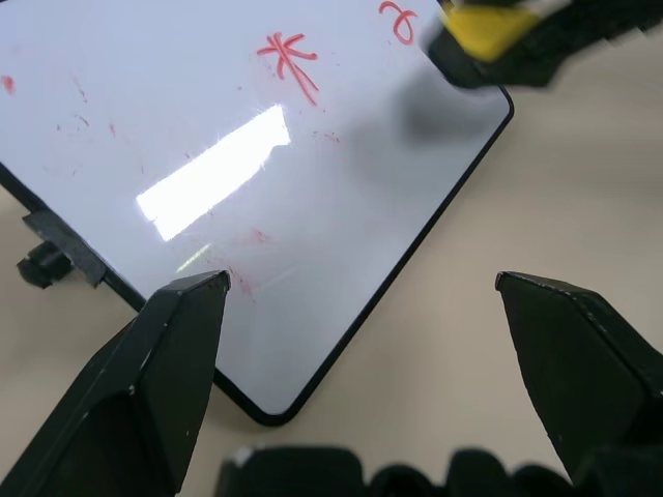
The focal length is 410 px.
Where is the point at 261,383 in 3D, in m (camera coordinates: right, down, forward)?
(-0.029, 0.055, 0.170)

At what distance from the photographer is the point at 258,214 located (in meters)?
0.184

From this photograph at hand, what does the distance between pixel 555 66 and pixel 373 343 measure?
0.469 ft

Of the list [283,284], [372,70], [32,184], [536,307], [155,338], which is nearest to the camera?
[155,338]

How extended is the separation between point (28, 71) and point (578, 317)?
0.192m

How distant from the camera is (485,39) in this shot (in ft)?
0.519

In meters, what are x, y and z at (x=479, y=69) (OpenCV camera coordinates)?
(0.058, -0.072, 0.160)

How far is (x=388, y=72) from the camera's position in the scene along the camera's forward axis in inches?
9.49

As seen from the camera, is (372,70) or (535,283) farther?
(372,70)

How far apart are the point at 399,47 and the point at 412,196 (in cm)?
9.7

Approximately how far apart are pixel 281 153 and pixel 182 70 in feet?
0.184

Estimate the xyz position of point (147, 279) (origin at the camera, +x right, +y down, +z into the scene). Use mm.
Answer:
(-71, 11, 158)

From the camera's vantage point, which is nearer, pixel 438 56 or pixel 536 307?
pixel 536 307

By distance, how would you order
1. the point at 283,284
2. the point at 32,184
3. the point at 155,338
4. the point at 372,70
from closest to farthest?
1. the point at 155,338
2. the point at 32,184
3. the point at 283,284
4. the point at 372,70

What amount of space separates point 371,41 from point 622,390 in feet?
0.755

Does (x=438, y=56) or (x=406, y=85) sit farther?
(x=406, y=85)

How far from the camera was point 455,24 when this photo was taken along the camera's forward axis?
0.165 m

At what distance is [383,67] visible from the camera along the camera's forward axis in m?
0.240

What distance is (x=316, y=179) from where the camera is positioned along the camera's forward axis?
20.2 cm

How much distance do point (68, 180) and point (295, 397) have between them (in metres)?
0.125

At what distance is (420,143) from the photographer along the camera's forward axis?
0.240 meters

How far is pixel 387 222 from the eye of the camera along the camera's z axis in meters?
0.218

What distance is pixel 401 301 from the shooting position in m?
0.214
